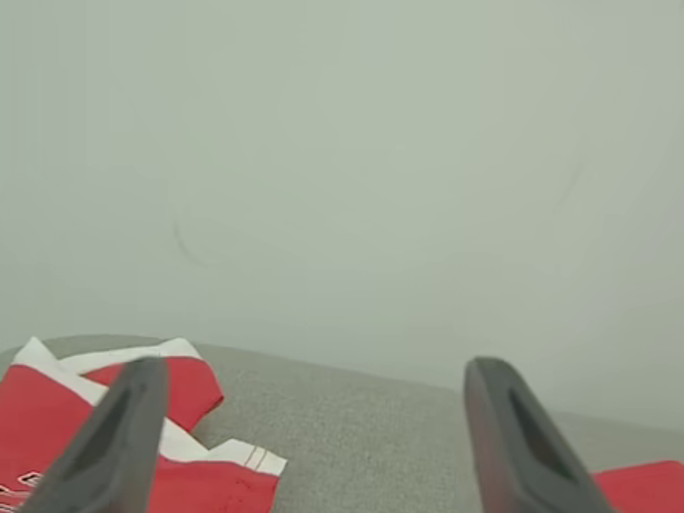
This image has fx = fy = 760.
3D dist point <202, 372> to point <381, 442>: 10.1 cm.
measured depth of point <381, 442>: 39.1 cm.
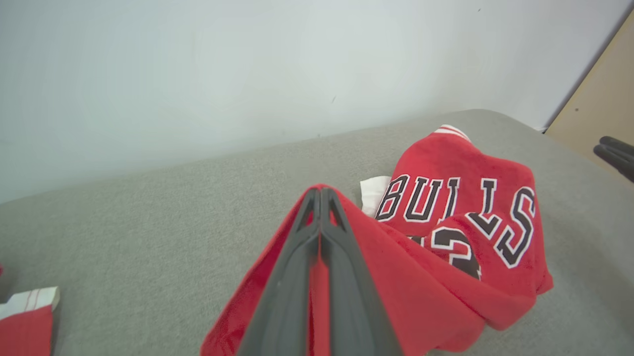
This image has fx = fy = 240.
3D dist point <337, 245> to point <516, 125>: 64.5 cm.
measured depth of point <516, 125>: 52.6 cm.
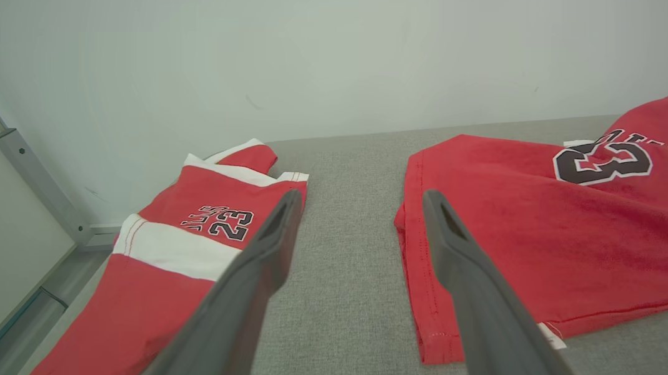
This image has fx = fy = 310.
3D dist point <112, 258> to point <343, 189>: 21.2 cm.
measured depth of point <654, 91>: 53.9 cm.
